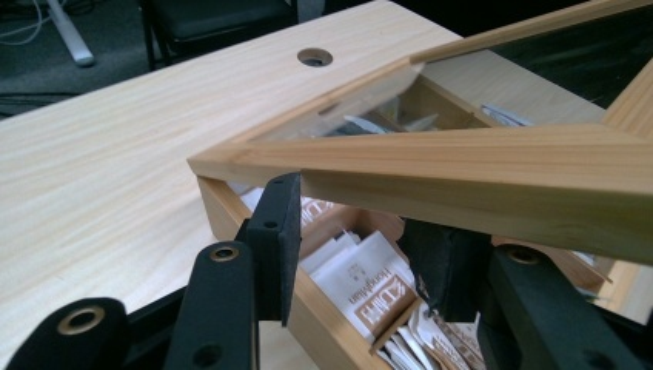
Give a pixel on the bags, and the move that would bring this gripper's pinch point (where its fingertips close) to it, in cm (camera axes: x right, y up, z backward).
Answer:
(362,284), offset (1.3, -5.4, -9.3)

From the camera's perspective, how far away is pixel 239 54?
1.465ft

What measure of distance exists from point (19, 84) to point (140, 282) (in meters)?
1.547

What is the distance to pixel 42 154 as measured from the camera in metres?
0.308

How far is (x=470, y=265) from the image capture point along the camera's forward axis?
0.080 meters

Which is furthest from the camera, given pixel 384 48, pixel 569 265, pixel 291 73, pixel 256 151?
pixel 384 48

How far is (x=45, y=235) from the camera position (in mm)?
259

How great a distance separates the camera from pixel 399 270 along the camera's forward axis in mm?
219

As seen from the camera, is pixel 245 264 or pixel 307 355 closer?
pixel 245 264

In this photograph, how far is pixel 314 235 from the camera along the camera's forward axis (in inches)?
8.35

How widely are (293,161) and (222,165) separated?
6.8cm

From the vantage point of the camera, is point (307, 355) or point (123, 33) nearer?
point (307, 355)

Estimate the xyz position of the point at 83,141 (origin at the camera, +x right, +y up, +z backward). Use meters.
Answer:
(-0.237, 0.043, -0.324)

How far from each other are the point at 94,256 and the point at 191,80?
23.3 cm

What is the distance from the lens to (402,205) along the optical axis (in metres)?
0.089

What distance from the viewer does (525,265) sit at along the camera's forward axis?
67 mm

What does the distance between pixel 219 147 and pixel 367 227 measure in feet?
0.373

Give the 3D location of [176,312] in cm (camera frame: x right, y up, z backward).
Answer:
(-3.1, -2.6, -6.8)
